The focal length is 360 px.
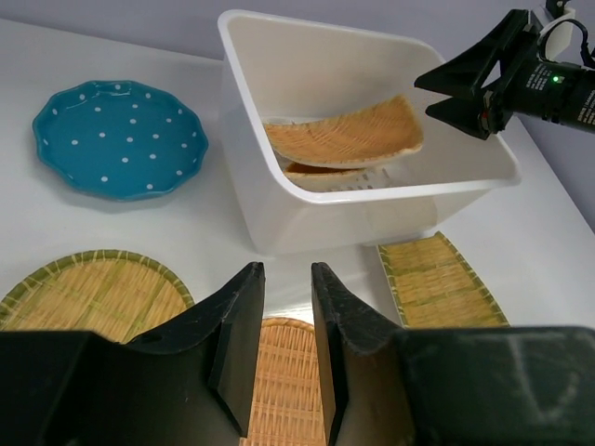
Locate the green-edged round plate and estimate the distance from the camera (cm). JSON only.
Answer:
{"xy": [88, 293], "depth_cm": 35.1}

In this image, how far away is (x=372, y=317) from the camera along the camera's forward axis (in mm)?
87

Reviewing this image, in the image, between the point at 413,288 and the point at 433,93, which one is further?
the point at 433,93

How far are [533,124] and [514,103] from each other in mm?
623

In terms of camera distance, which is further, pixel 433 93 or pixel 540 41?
pixel 433 93

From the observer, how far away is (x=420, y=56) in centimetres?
55.0

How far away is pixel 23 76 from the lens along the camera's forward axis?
466mm

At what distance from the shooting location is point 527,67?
370mm

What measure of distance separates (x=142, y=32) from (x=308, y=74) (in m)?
0.28

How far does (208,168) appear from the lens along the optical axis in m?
0.49

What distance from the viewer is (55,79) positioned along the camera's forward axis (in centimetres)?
48.3

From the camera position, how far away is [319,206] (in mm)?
331

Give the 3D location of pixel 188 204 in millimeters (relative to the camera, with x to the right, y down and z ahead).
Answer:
(-139, -29, 452)

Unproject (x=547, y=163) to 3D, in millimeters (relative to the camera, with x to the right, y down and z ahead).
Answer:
(572, -151, 833)

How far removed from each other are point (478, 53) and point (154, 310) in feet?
1.42

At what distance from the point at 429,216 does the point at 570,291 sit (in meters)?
0.35

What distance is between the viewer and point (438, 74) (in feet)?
1.35

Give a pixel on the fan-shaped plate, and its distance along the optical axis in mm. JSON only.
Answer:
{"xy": [346, 137], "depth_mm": 505}
